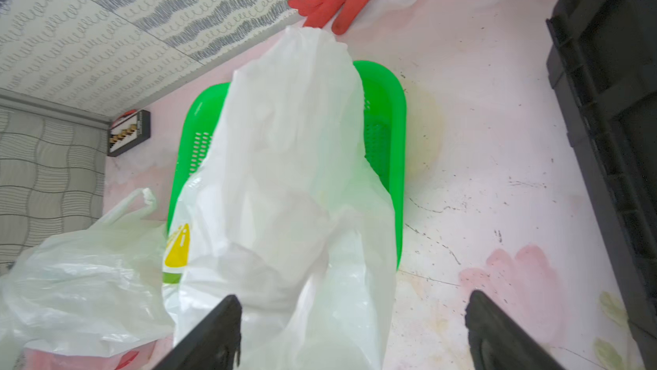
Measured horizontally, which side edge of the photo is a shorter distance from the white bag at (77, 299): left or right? left
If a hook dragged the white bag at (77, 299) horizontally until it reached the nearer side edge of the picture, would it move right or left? left
